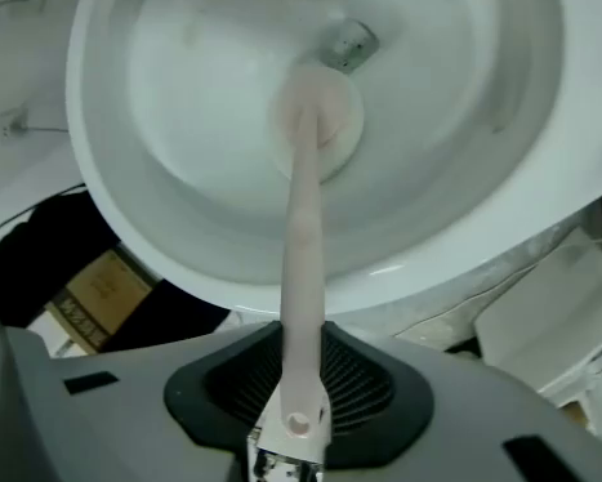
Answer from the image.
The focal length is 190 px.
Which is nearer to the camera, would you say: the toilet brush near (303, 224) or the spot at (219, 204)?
The toilet brush near (303, 224)
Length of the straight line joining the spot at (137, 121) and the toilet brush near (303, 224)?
About 21.9 cm
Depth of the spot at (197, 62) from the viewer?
About 14.8 cm
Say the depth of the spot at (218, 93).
About 17.3 cm
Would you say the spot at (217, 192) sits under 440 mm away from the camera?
Yes
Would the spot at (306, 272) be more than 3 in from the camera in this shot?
Yes
